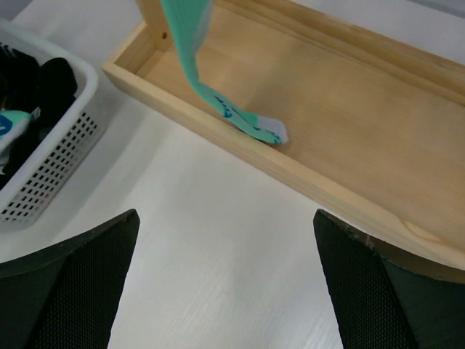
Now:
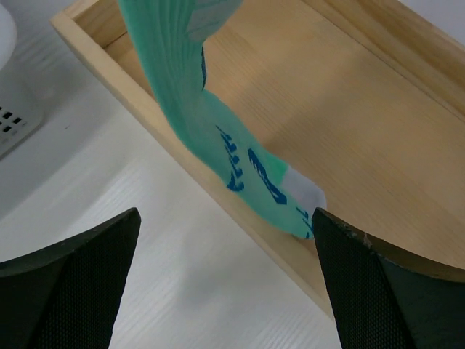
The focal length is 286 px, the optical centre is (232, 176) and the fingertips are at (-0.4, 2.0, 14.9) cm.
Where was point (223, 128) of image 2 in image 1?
[218, 97]
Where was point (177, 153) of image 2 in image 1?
[192, 122]
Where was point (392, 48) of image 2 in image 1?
[310, 33]
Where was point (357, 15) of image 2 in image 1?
[283, 19]
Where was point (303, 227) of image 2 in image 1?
[271, 137]
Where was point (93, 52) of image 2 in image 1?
[131, 77]
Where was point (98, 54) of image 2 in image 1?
[134, 77]
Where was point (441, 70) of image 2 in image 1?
[346, 41]
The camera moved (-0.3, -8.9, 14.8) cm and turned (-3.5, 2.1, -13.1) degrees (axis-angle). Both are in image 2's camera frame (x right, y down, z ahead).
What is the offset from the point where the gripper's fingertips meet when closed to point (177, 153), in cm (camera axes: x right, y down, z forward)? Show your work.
In image 1: (192, 122)
Lens distortion: small
Without the rotation = (192, 122) rotated by (3.5, -2.1, 13.1) degrees = (196, 94)
Shift in y = 94 - 153 = -59 px
Pixels from centre = 94 - 176 = -82 px
Depth = (focal length * move down - pixels from centre * move ahead) / shift = (286 * (-8.9) - (-82) * 14.8) / (-59) = (-2545.4 - (-1213.6)) / (-59) = -1331.8 / (-59) = 22.6 cm
Right of the camera = (x - centre x) * depth / focal length = (177 - 232) * 22.6 / 286 = -4.3 cm
Down from the camera = (y - centre y) * depth / focal length = (153 - 176) * 22.6 / 286 = -1.8 cm
Offset = (right, down, depth) - fingertips = (-4.3, -1.8, 22.6) - (-0.4, 2.0, 14.9) = (-3.9, -3.8, 7.7) cm
Would closing now pinch that exact spot? no
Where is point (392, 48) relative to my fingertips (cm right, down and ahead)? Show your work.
In image 1: (310, 33)
Lens distortion: small
Without the rotation = (310, 33) rotated by (3.5, -2.1, 13.1) degrees = (334, 33)
Shift in x = 334 - 392 = -58 px
Pixels from centre = 334 - 232 = 102 px
Depth = (focal length * move right - pixels from centre * move ahead) / shift = (286 * (-0.3) - 102 * 14.8) / (-58) = (-85.8 - 1509.6) / (-58) = -1595.4 / (-58) = 27.5 cm
Right of the camera: about 15.6 cm
Down from the camera: about -12.6 cm
Offset = (right, down, depth) - fingertips = (15.6, -12.6, 27.5) - (-0.4, 2.0, 14.9) = (16.0, -14.6, 12.6) cm
Would closing now pinch that exact spot? no
